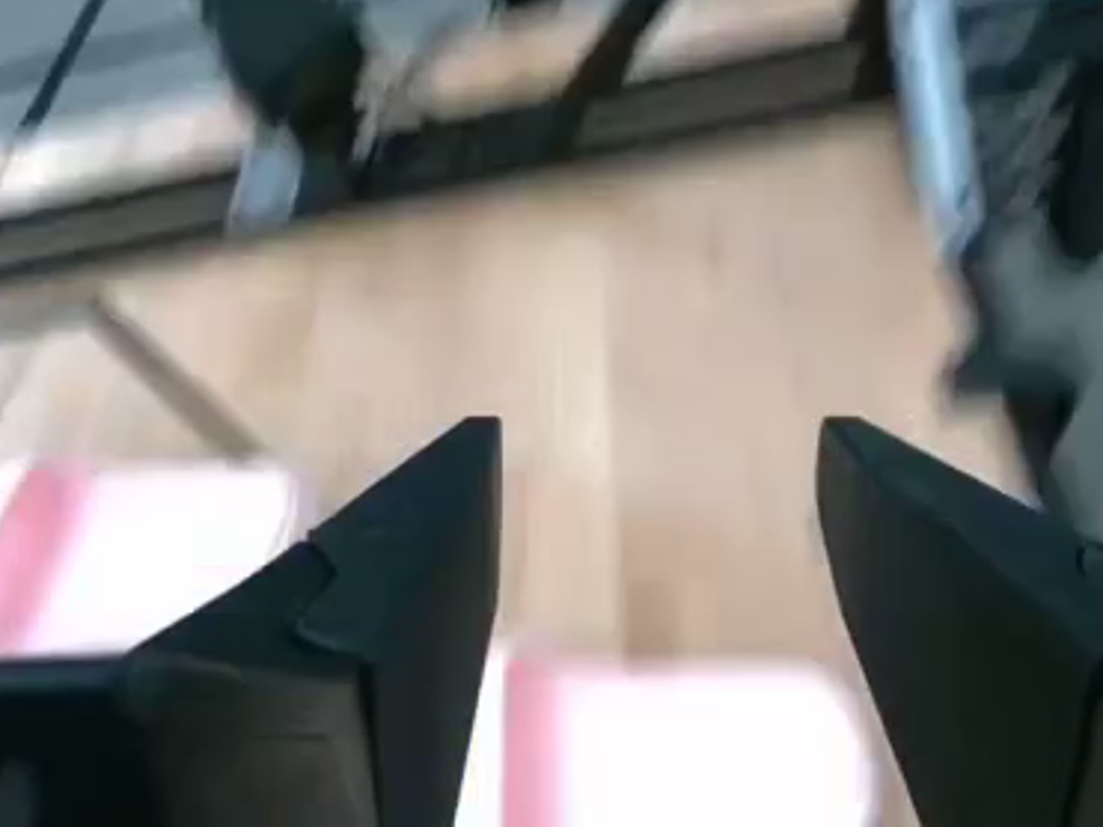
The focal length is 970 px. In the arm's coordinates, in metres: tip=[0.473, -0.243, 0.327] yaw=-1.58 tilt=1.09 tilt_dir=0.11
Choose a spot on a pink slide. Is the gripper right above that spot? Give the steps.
Pink slide: pixel (679, 739)
Spot straight below the gripper: below the picture
Gap right in the picture ≈ -0.038 m
Gap up in the picture ≈ 0.063 m
Picture right, in the arm's axes = (cos(yaw), sin(yaw)) = (cos(-1.58), sin(-1.58)) = (-0.009, -1.000)
Picture up, in the arm's axes = (-sin(yaw), cos(yaw)) = (1.000, -0.009)
Move = gap right · picture right + gap up · picture up = -0.038 · (-0.009, -1.000) + 0.063 · (1.000, -0.009) = (0.063, 0.037) m
Goal = tip + move = (0.473, -0.243) + (0.063, 0.037) = (0.536, -0.206) m
Distance to move = √(0.063² + 0.037²) = 0.073 m
Lined up (within 0.02 m)? 0.073 ≥ 0.02, so no
